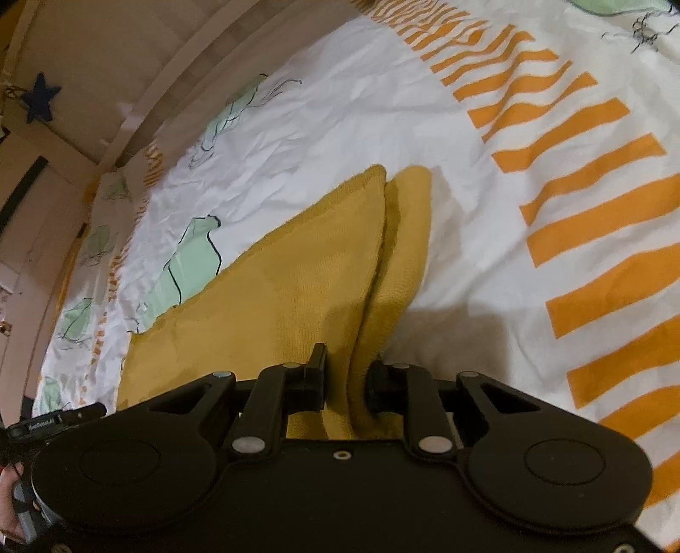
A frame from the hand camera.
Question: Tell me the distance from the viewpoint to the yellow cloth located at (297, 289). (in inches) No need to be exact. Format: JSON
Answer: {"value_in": 7}

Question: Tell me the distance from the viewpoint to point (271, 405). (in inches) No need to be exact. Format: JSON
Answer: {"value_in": 3}

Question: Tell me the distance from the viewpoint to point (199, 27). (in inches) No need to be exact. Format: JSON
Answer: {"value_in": 26}

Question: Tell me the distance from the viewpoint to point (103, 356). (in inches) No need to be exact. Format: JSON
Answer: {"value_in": 18}

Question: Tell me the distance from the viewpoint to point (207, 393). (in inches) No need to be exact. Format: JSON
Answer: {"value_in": 3}

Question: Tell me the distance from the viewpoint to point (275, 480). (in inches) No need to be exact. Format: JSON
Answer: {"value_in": 2}

